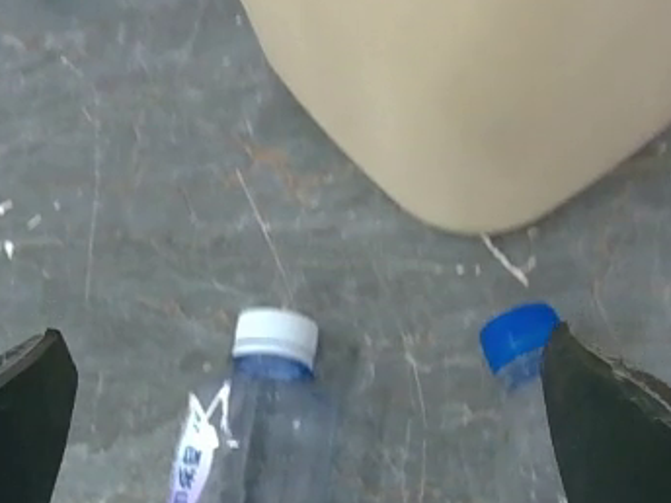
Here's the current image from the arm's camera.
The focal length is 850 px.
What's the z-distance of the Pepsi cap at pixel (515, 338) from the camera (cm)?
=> 29.8 cm
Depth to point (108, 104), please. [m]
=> 0.431 m
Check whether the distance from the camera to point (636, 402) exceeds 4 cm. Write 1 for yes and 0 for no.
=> 1
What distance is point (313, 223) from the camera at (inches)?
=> 15.0 in
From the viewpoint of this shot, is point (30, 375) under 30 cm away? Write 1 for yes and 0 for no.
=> 1
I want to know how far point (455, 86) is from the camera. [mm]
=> 256 mm
